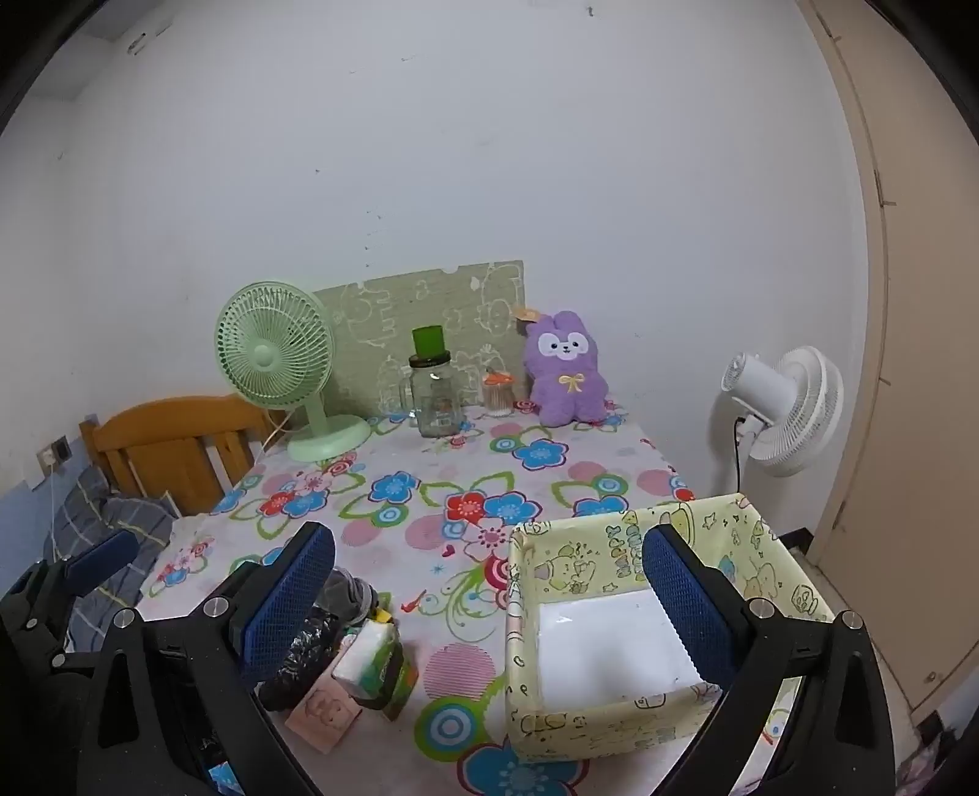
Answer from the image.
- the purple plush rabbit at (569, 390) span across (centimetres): 12.4
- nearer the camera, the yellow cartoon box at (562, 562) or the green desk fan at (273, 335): yellow cartoon box
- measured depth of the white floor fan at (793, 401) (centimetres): 57.5
